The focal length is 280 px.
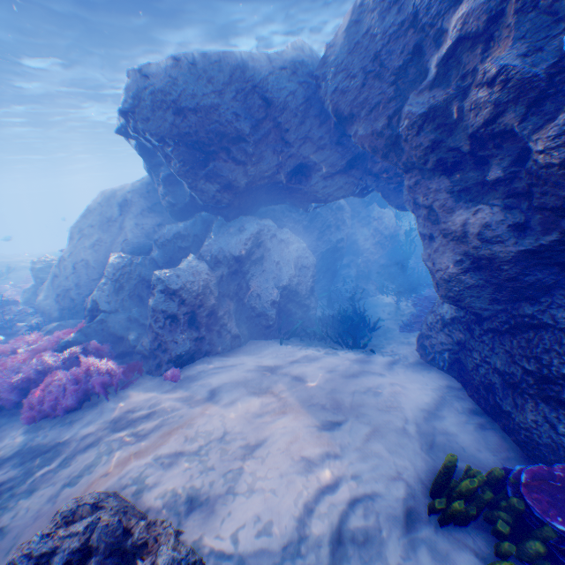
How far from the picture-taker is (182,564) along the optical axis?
6.97 ft

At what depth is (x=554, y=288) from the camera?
429cm

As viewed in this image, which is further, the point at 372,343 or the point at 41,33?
the point at 41,33

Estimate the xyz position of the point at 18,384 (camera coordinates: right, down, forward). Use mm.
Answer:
(-5447, 2101, 5820)

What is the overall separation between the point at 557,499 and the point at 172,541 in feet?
13.1

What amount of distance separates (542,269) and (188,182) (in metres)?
7.86

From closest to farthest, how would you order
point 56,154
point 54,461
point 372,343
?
point 54,461, point 372,343, point 56,154

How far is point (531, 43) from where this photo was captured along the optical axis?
346 cm

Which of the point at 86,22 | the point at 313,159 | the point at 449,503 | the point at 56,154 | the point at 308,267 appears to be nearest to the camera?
the point at 449,503

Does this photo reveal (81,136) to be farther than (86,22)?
Yes

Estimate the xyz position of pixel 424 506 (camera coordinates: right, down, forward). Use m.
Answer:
(1.72, 2.71, 3.42)

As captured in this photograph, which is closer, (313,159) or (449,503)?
(449,503)

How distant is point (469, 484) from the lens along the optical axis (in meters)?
3.01

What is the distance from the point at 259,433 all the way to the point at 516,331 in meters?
4.45

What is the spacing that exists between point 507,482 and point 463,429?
102 cm

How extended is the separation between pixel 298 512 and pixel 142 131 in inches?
324

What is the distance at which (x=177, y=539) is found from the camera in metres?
2.29

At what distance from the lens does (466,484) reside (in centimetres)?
302

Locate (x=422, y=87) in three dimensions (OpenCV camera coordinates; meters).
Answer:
(2.40, -3.34, 4.85)

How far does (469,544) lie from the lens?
3.12m

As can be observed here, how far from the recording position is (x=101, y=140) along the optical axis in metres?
30.8

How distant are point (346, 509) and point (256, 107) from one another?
25.4 feet

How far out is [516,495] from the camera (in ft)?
11.1
